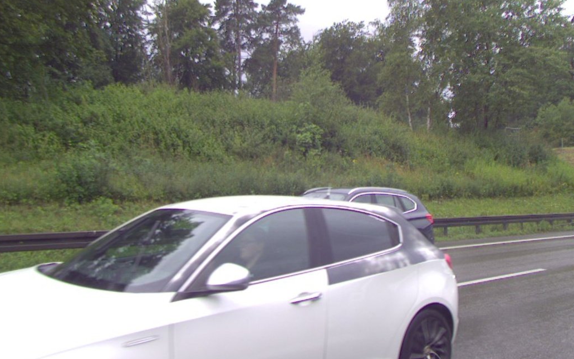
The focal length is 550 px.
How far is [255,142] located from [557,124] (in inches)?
2241

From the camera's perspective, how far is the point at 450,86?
123 ft

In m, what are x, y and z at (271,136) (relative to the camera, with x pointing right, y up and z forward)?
(-0.63, 1.66, 22.24)

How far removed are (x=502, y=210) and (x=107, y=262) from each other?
22.3 m

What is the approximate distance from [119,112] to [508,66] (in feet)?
88.4

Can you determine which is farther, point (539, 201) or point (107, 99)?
point (539, 201)

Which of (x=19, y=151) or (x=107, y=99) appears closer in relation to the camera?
(x=19, y=151)

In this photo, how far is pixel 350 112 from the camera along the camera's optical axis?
91.7ft

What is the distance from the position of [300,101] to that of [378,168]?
4.66 metres

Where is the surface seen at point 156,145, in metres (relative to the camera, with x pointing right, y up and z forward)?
(-4.36, 1.07, 18.45)

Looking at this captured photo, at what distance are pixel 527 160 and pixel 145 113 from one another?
2291cm

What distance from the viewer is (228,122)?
21.7 meters

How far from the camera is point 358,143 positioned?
25.2 metres

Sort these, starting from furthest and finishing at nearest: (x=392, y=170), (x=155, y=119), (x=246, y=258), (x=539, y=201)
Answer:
1. (x=539, y=201)
2. (x=392, y=170)
3. (x=155, y=119)
4. (x=246, y=258)

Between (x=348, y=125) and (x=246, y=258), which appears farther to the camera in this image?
(x=348, y=125)

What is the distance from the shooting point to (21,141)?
622 inches

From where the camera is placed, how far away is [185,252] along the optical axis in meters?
4.52

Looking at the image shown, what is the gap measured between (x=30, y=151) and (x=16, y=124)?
45.3 inches

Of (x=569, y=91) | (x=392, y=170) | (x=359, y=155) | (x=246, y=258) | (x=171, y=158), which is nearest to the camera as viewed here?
(x=246, y=258)

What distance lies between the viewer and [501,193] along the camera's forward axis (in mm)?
26324

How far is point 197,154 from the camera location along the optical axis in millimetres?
18993

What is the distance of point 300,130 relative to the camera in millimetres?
22577

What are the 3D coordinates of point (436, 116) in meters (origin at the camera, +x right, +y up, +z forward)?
(9.84, 3.95, 36.35)
